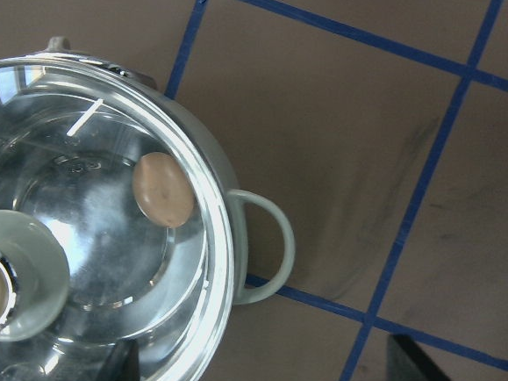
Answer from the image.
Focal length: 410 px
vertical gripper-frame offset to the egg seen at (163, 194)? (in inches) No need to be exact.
About 2 inches up.
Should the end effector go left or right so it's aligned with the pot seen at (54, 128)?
Hmm, left.
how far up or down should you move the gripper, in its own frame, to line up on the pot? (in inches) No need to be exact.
4 inches up relative to the gripper axis.
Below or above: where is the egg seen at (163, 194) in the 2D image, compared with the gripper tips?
The egg seen at (163, 194) appears above the gripper tips in the 2D image.
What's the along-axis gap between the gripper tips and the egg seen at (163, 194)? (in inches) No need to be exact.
About 5 inches, forward only.
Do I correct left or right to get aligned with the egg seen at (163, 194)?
My answer: left.
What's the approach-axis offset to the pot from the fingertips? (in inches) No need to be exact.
It's 6 inches.
